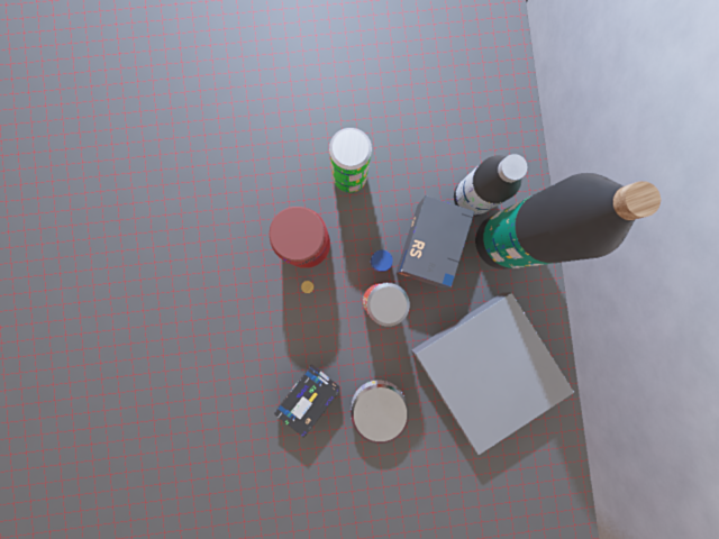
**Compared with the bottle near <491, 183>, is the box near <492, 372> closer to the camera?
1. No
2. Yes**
1. No

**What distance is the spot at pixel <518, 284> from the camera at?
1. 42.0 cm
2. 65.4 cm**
2. 65.4 cm

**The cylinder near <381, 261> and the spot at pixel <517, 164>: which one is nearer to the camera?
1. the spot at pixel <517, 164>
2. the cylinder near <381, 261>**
1. the spot at pixel <517, 164>

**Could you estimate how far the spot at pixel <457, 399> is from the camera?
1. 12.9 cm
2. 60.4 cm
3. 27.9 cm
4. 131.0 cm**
2. 60.4 cm

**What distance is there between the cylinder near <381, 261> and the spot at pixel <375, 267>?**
1.3 cm

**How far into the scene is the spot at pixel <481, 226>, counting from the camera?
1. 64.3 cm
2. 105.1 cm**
1. 64.3 cm

